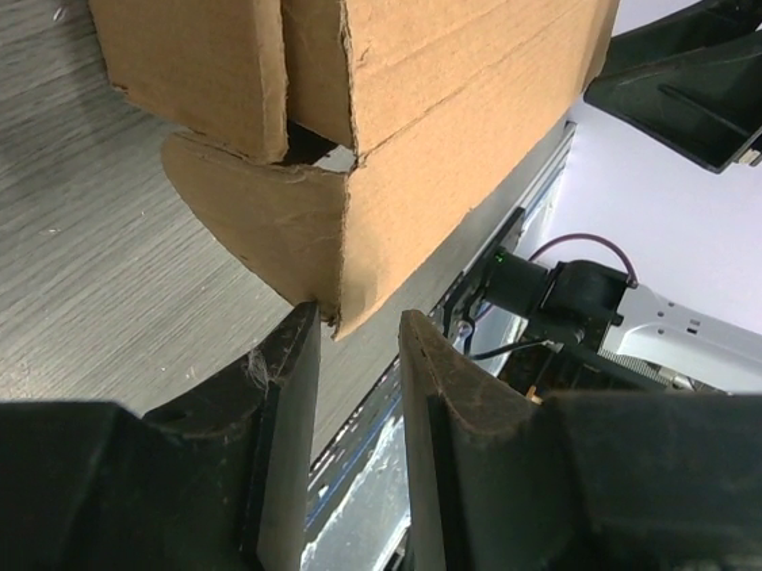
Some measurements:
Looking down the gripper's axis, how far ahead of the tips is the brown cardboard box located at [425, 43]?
about 2.9 centimetres

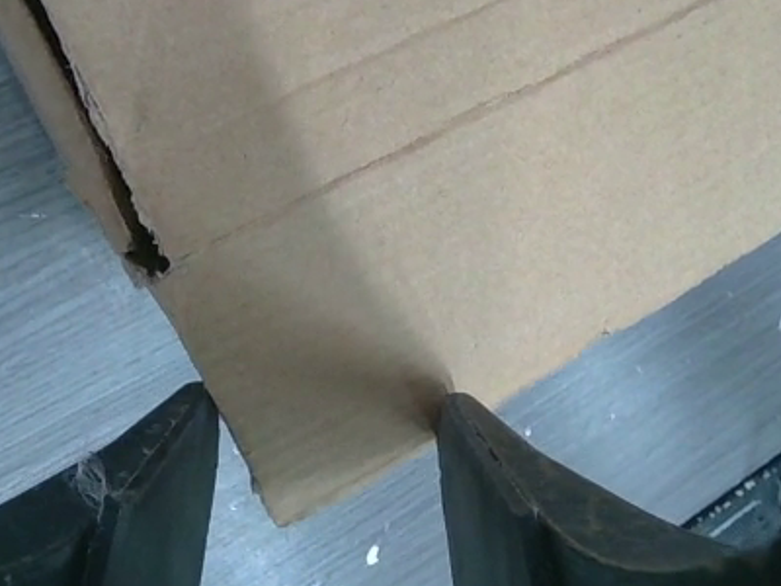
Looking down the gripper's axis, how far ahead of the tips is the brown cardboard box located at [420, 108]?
about 2.3 centimetres

